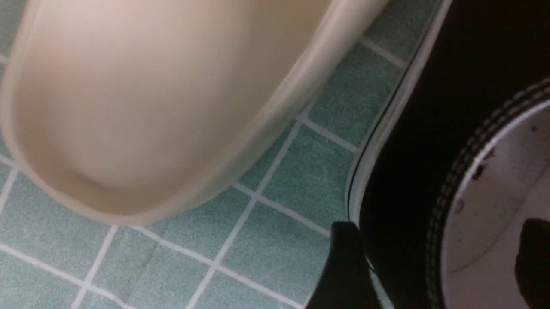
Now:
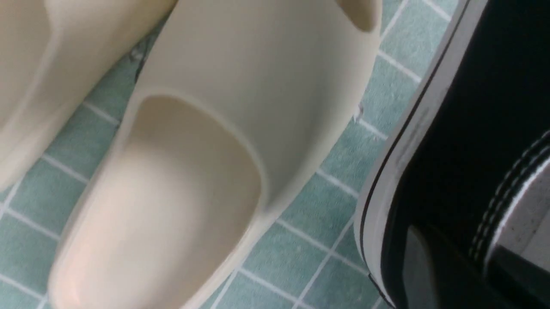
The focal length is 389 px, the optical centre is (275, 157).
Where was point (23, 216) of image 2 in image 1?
out of view
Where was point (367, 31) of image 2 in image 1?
out of view
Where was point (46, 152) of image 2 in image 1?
out of view
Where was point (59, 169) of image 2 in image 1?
out of view
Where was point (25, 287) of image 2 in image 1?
out of view
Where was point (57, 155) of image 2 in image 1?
out of view
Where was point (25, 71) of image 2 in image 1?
out of view
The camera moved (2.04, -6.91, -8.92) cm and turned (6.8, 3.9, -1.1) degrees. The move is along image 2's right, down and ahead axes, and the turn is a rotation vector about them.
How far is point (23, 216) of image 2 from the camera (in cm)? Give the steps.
Same point in image 1: out of view, so can't triangulate
Depth ≈ 24.5 cm
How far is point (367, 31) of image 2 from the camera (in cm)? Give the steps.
Same point in image 1: out of view, so can't triangulate
Depth ≈ 21.3 cm
